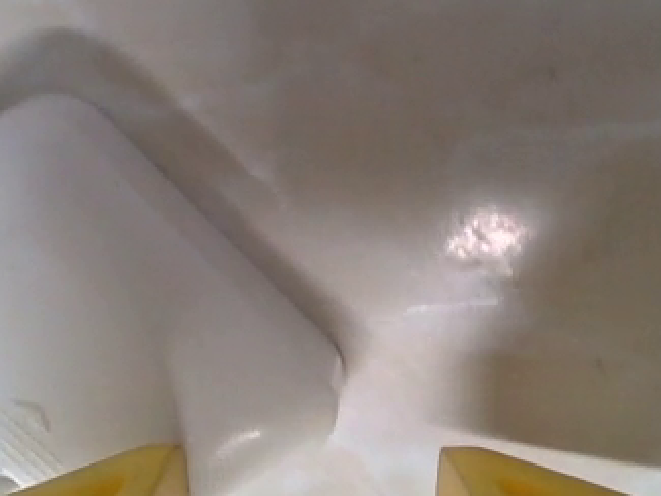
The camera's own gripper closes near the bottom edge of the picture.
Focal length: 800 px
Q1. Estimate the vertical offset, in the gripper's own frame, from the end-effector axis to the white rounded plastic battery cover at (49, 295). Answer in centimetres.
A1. It's 2.2 cm up in the gripper's frame.

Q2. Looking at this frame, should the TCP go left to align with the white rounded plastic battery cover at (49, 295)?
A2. Yes.

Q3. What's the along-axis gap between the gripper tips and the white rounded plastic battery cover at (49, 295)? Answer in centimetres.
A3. Something like 0.7 cm.

